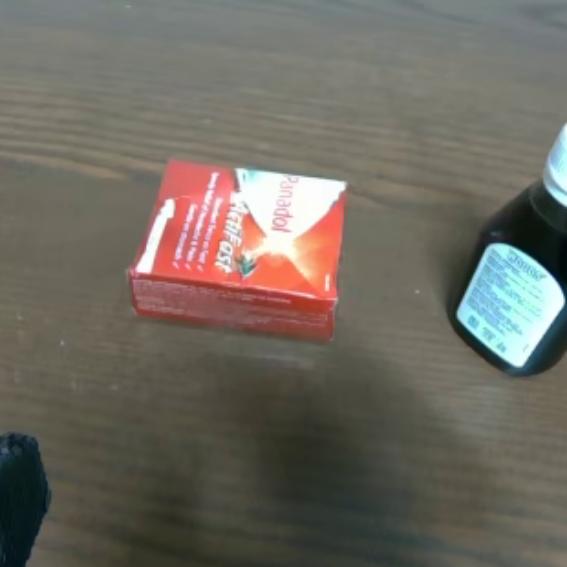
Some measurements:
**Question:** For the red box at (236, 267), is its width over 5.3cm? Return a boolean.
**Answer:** True

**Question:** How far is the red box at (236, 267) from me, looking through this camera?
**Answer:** 24.2cm.

